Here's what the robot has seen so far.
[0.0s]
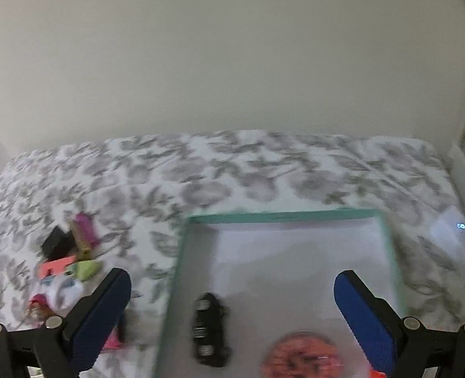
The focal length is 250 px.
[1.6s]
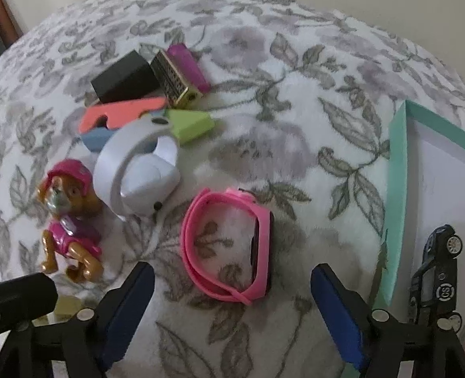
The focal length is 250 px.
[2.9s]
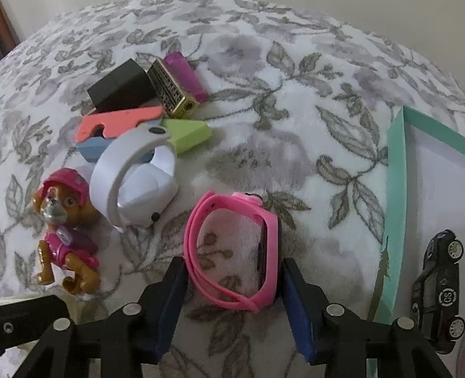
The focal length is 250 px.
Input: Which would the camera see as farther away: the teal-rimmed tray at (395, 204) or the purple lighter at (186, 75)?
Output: The purple lighter
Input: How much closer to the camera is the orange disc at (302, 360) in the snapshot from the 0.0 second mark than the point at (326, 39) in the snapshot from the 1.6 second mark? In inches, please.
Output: 2.6 in
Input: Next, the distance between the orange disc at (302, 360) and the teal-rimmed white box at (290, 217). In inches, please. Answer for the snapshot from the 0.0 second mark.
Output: 6.2 in
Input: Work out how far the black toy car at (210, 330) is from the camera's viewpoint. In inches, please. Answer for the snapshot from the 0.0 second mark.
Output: 7.5 in
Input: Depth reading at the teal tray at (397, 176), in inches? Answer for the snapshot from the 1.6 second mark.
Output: 5.1 in
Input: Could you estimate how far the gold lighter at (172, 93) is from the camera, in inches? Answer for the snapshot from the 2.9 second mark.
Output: 6.8 in
